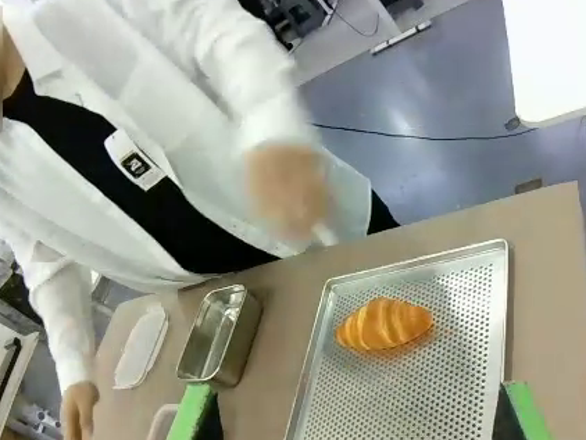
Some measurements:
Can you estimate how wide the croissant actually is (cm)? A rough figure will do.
7 centimetres, roughly.
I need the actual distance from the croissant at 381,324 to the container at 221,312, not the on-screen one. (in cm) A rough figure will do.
I get 40 centimetres.
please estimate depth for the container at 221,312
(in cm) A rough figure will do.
I'd estimate 91 centimetres.
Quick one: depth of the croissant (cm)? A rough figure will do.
The depth is 63 centimetres.
